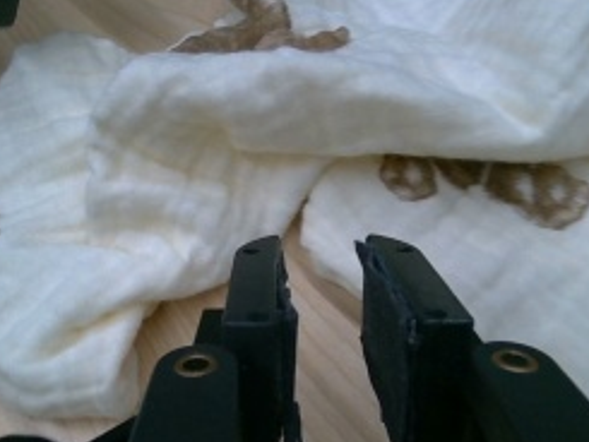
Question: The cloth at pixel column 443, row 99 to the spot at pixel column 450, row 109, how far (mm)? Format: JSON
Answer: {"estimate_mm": 3}

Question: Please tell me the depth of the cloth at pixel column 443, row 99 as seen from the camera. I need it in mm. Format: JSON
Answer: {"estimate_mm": 131}

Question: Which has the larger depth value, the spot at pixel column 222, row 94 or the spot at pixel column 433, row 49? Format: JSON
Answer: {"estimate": "spot at pixel column 433, row 49"}

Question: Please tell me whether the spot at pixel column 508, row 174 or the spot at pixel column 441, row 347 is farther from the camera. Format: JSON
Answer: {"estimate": "spot at pixel column 508, row 174"}

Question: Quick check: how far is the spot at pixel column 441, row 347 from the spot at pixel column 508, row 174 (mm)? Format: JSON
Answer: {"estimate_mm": 79}

